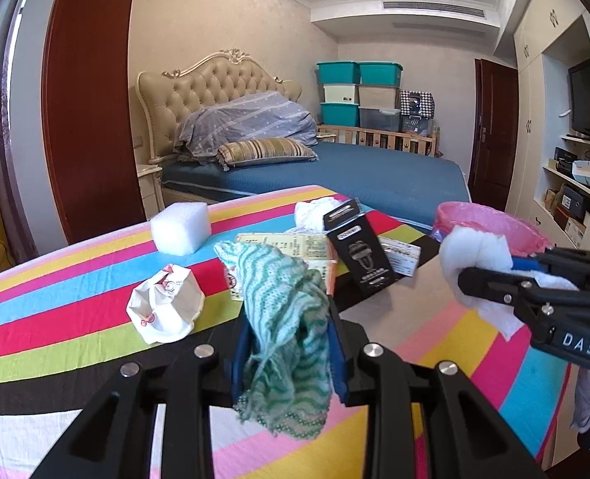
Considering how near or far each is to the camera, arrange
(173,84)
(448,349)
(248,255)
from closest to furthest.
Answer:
(248,255) → (448,349) → (173,84)

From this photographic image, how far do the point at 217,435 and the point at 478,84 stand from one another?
4.223 m

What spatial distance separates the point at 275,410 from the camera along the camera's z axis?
0.070 metres

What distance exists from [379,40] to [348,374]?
459.6 centimetres

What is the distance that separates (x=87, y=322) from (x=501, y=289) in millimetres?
351

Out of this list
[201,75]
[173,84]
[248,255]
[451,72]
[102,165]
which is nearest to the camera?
[248,255]

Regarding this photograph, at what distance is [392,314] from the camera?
0.220 metres

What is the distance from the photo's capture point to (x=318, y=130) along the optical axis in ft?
11.270

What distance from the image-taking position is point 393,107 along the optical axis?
8.954 ft

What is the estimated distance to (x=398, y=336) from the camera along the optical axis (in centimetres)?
19.6

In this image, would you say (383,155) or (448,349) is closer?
(448,349)

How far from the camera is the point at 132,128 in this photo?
145.6 cm

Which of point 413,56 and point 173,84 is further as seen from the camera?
point 413,56

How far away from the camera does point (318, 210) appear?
29.8cm

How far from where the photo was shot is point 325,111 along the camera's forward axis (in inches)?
129.51

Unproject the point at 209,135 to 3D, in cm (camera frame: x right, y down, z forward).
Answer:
(-56.3, -69.3, 151.3)

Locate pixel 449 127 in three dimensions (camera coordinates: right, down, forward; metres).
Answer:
(2.341, -1.703, 3.028)

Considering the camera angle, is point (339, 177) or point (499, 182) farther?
point (499, 182)

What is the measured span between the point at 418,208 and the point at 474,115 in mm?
3377

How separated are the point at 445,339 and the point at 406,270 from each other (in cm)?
10.1

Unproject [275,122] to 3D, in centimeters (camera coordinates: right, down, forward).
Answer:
(-15.2, -92.1, 184.2)

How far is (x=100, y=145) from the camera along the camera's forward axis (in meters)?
0.493

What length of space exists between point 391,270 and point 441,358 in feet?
0.318
